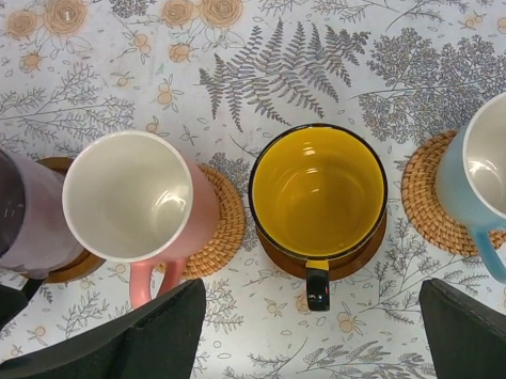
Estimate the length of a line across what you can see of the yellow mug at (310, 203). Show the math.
True size ≈ 8.8 cm
Edges: (282, 251), (353, 133)
Size in pixels = √((353 - 282)² + (251 - 133)²) = 138 px
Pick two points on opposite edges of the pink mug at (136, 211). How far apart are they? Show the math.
True size ≈ 8.1 cm
Edges: (89, 251), (194, 164)
Size in pixels = √((194 - 89)² + (251 - 164)²) = 136 px
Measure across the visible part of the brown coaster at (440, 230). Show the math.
True size ≈ 9.1 cm
Edges: (424, 144), (444, 249)
Size in pixels = √((444 - 424)² + (249 - 144)²) = 107 px
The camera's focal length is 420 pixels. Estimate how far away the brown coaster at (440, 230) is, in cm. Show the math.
Distance from the camera = focal length · true size / size in pixels = 420 · 9.1 / 107 = 35.7 cm
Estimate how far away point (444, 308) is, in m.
0.12
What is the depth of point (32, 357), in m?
0.08
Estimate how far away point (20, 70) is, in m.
0.38
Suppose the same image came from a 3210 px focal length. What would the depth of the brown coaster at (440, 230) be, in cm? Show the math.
Distance from the camera = focal length · true size / size in pixels = 3210 · 9.1 / 107 = 273.0 cm
